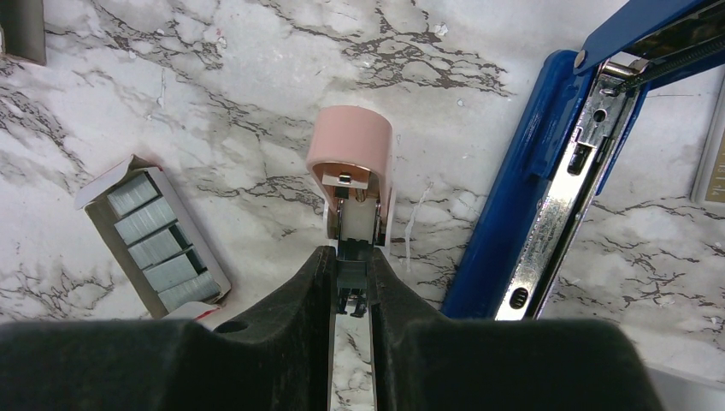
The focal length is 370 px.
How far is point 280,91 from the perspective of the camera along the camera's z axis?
16.1cm

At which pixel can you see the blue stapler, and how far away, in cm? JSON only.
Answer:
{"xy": [547, 171], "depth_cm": 12.9}

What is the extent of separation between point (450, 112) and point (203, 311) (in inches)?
5.61

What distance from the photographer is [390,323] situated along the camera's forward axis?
0.243 ft

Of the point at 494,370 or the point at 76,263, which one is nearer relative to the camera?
the point at 494,370

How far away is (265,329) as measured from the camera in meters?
0.069

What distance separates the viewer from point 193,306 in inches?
6.58

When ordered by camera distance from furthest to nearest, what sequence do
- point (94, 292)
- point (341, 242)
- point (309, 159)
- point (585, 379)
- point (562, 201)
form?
1. point (94, 292)
2. point (341, 242)
3. point (562, 201)
4. point (309, 159)
5. point (585, 379)

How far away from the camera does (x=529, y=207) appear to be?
144 millimetres

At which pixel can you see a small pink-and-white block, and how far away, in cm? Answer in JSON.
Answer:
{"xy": [350, 158], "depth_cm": 9.1}

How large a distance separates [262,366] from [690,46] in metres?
0.122

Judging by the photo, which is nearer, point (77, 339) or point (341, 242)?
point (77, 339)

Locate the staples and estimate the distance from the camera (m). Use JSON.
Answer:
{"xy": [158, 244], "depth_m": 0.174}

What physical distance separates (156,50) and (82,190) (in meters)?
0.072

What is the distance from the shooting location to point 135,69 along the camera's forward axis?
0.166 meters

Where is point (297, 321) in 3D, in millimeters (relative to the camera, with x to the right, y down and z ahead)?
(-14, 23, 75)

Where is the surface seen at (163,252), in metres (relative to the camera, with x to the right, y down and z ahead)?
(-0.095, 0.021, 0.175)

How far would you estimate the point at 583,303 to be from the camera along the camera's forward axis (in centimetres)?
16.7

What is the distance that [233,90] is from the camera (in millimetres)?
163

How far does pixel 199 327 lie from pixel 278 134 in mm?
138
